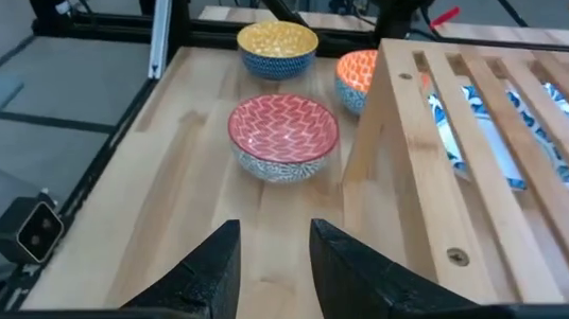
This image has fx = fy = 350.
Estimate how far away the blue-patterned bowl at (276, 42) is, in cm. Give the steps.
Actual size: about 11.1 cm
Edge pixels: (240, 50), (314, 50)
Size in the image = 314 - 240 = 74 px
Distance from the camera = focal length * actual size / size in the image = 350 * 11.1 / 74 = 52.5 cm
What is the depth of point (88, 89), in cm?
204.7
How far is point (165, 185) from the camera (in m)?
0.39
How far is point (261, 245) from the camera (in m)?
0.34
